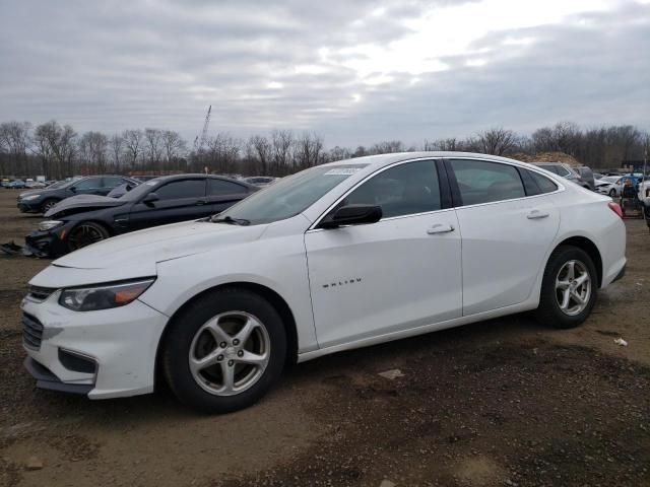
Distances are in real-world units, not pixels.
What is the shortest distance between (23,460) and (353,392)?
6.15 feet

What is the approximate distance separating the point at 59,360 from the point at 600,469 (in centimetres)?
286

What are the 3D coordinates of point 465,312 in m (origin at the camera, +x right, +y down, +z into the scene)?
(1.08, 0.53, 3.81)

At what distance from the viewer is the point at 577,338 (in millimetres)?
4125

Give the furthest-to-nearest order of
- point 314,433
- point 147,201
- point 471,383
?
point 147,201 → point 471,383 → point 314,433

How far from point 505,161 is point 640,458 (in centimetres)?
261

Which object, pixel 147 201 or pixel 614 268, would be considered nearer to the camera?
pixel 614 268

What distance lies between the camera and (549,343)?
402cm

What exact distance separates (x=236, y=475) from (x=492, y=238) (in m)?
2.55

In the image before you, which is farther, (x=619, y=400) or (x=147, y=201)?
(x=147, y=201)

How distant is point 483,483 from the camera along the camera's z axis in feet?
7.52

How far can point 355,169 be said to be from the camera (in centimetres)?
373

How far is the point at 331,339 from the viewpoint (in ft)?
10.7

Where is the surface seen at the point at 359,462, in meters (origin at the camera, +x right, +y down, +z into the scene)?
(0.17, 1.09, 2.47)

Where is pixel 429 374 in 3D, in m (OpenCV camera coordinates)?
(0.73, 0.92, 3.47)

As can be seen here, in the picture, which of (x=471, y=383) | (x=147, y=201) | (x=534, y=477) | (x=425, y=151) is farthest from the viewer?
(x=147, y=201)

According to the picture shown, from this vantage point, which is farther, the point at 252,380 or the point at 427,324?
the point at 427,324

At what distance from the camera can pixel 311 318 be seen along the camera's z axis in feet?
10.4

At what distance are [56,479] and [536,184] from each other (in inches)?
160

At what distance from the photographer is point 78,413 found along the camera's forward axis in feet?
9.95

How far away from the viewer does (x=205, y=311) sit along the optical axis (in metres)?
2.85

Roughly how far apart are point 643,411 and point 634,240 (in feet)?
27.6

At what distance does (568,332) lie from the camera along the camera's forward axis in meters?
4.28
